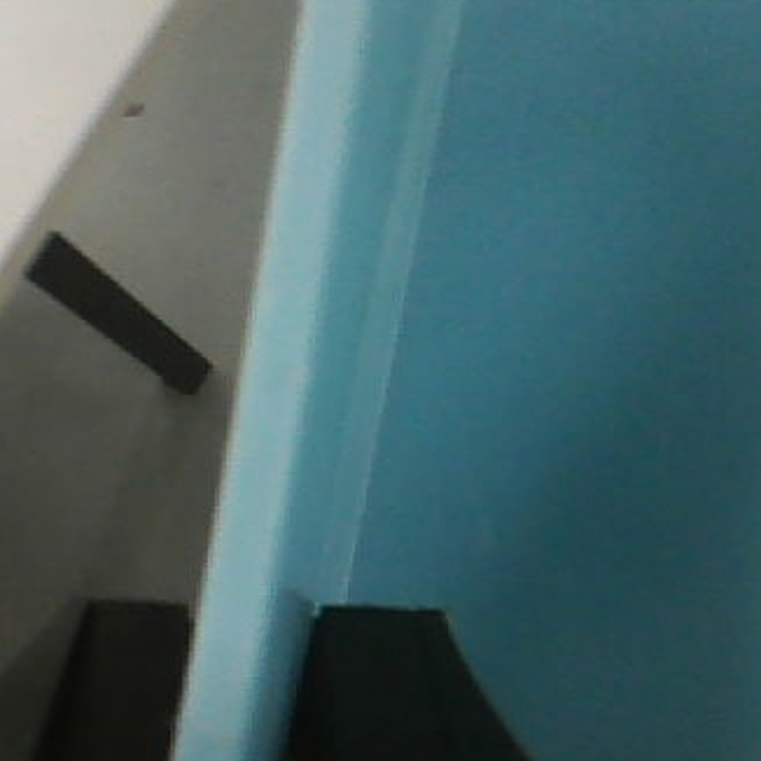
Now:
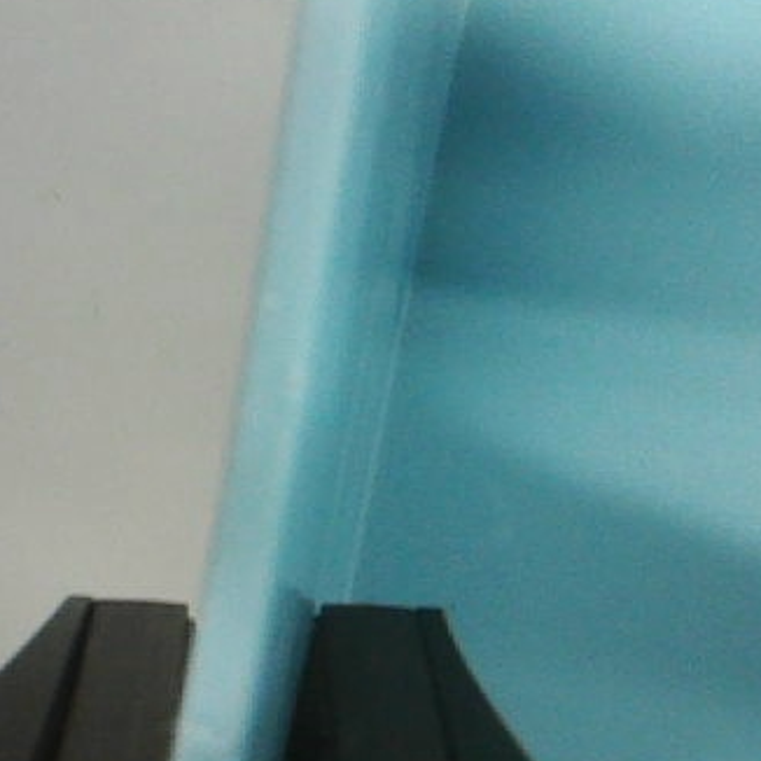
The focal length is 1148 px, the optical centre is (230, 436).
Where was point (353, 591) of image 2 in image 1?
[350, 588]
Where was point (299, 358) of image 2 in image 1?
[286, 342]
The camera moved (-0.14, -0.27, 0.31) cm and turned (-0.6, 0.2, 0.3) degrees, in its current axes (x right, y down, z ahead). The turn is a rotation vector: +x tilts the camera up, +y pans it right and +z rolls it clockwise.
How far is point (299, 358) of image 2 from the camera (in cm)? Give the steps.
Match in image 1: (286, 342)
Lens distortion: small
With the camera's turn undone = (286, 342) rotated by (0.6, -0.2, -0.3) degrees = (282, 330)
Disparity in y = 330 − 358 = -28 px
Pixels from centre = 330 − 436 = -106 px
Depth = (focal length × move down − pixels from centre × move ahead) / disparity = (1148 × (-0.27) − (-106) × 0.31) / (-28) = (-309.96 − (-32.86)) / (-28) = -277.1 / (-28) = 9.9 cm
